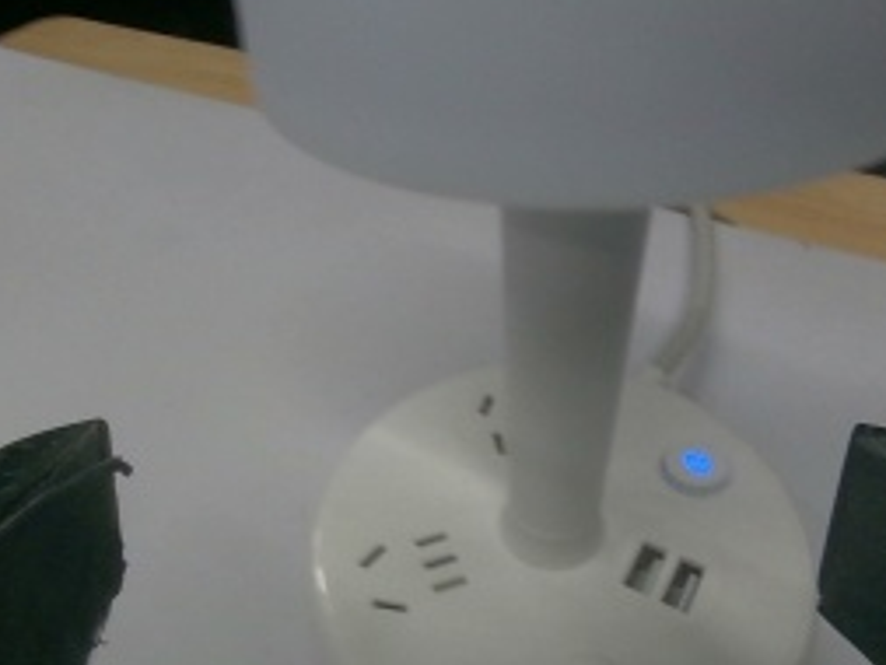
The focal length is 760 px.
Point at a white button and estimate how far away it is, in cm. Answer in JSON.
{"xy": [695, 467], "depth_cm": 18.7}
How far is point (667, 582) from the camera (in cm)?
16.8
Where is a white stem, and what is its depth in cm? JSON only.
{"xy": [576, 250], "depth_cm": 11.5}
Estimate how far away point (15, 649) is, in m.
0.068
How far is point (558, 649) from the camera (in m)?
0.159
